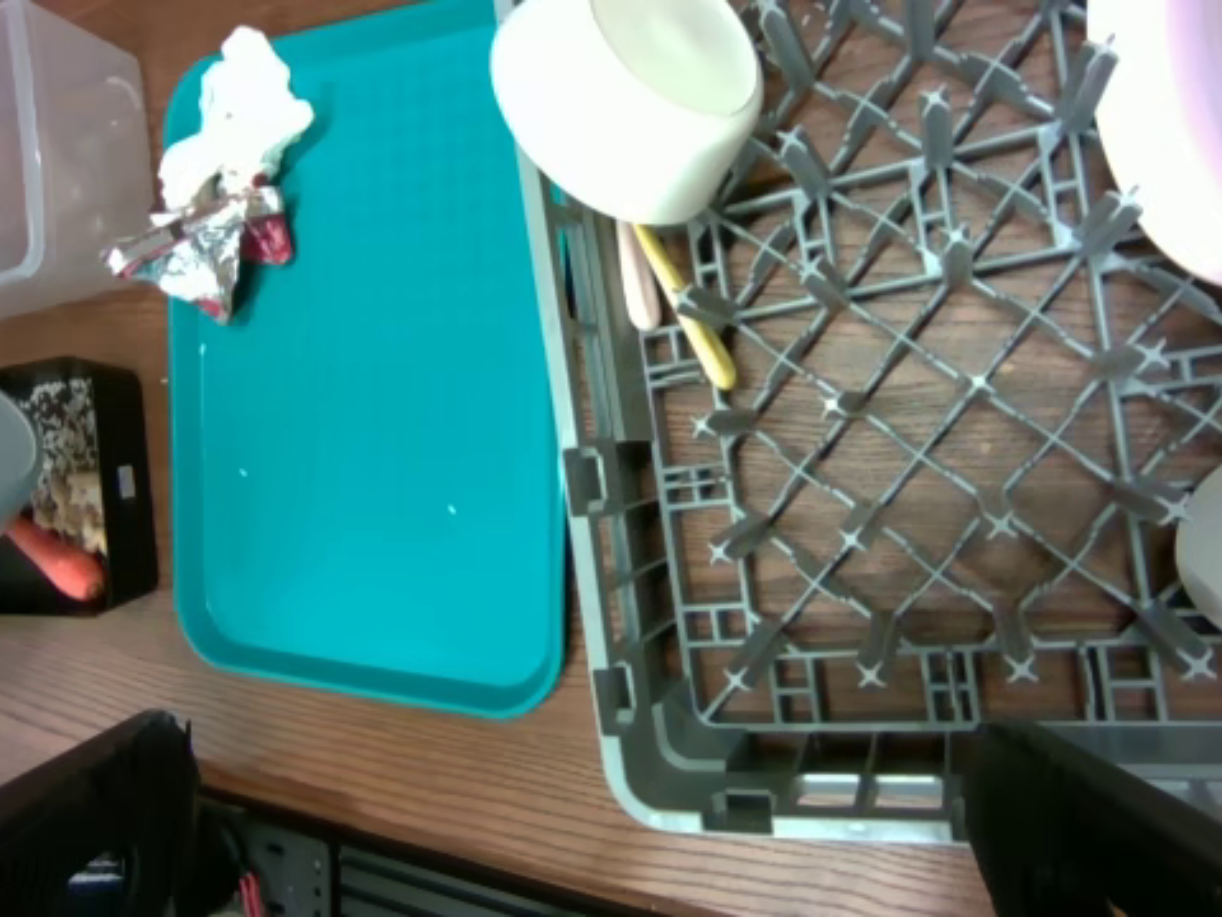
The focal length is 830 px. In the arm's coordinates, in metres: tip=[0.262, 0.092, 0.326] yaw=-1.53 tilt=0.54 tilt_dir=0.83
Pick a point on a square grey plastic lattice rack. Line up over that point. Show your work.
Square grey plastic lattice rack: at (871, 531)
Where the gripper would land: (849, 491)
Offset right in the image: about 0.010 m
Offset up in the image: about -0.017 m
Image right, in the arm's axes = (cos(yaw), sin(yaw)) = (cos(-1.53), sin(-1.53)) = (0.041, -0.999)
Image up, in the arm's axes = (-sin(yaw), cos(yaw)) = (0.999, 0.041)
Move = offset right * image right + offset up * image up = 0.010 * (0.041, -0.999) + (-0.017) * (0.999, 0.041) = (-0.017, -0.011) m
Goal = tip + move = (0.262, 0.092) + (-0.017, -0.011) = (0.245, 0.081) m
Distance to move = sqrt((-0.017)^2 + (-0.011)^2) = 0.02025 m
Lined up already (within 0.02 m)? 0.02025 >= 0.02, so no
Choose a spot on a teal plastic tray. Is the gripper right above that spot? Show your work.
Teal plastic tray: at (367, 492)
Where the gripper would land: (849, 491)
Offset right in the image: about -0.291 m
Offset up in the image: about -0.014 m
Image right, in the arm's axes = (cos(yaw), sin(yaw)) = (cos(-1.53), sin(-1.53)) = (0.041, -0.999)
Image up, in the arm's axes = (-sin(yaw), cos(yaw)) = (0.999, 0.041)
Move = offset right * image right + offset up * image up = -0.291 * (0.041, -0.999) + (-0.014) * (0.999, 0.041) = (-0.026, 0.290) m
Goal = tip + move = (0.262, 0.092) + (-0.026, 0.290) = (0.236, 0.382) m
Distance to move = sqrt((-0.026)^2 + 0.290^2) = 0.291 m
Lined up (within 0.02 m)? 0.291 >= 0.02, so no
